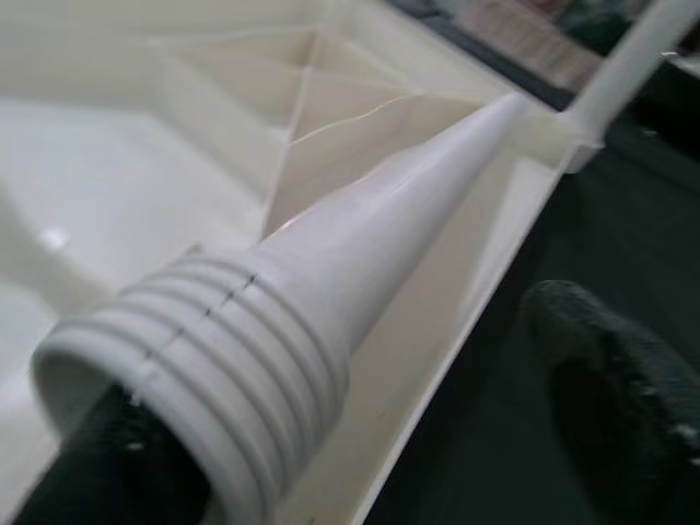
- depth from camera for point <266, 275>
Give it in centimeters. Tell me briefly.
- Along the camera's viewing axis, point <266, 275> is 7.7cm out.
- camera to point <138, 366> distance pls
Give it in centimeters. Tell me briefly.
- From where the picture was taken, point <138, 366> is about 6.4cm away.
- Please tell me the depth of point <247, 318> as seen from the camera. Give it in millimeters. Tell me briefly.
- Looking through the camera, point <247, 318> is about 72mm away.
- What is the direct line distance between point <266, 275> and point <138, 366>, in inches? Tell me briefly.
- As the crow flies, point <266, 275> to point <138, 366> is 0.9in.
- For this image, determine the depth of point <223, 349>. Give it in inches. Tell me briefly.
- Looking through the camera, point <223, 349> is about 2.7in away.
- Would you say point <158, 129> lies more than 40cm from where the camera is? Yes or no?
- No
